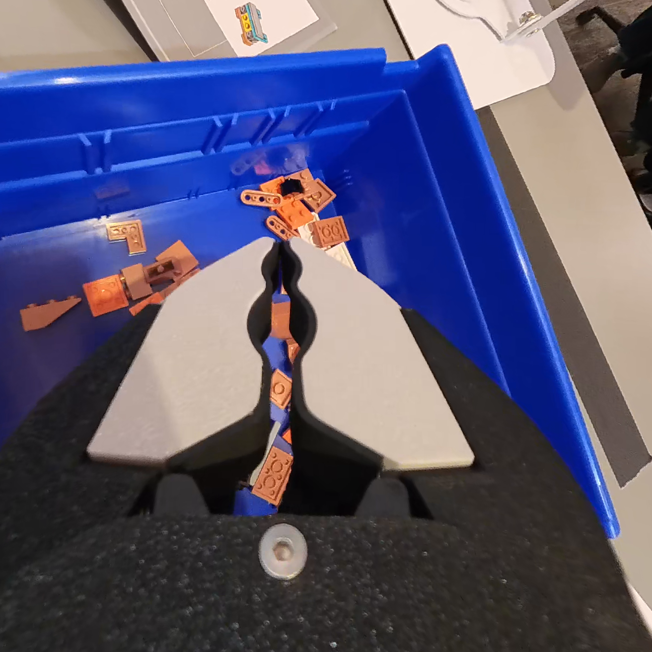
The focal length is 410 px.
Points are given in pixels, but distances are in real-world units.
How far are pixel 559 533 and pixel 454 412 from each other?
21mm

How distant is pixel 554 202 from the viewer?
0.355m

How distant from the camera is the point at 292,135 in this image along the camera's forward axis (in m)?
0.179

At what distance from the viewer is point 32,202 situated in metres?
0.144

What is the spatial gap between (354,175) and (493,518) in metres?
0.197

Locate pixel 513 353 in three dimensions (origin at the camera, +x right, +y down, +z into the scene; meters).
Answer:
(0.081, 0.009, 0.194)

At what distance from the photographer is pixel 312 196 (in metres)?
0.233

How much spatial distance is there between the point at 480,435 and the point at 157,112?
0.129m

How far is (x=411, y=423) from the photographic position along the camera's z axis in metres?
0.076

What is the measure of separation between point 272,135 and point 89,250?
105mm

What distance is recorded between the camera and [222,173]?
188mm

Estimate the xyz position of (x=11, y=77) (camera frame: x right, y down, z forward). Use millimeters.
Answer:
(-81, -64, 87)

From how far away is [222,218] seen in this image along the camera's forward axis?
215mm

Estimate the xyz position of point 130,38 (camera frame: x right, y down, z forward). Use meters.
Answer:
(-0.108, -0.161, 0.193)

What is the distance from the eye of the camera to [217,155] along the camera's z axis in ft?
0.546

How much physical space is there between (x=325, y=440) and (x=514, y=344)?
144mm

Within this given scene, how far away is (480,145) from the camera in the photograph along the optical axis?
0.165 meters

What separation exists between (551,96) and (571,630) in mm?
433
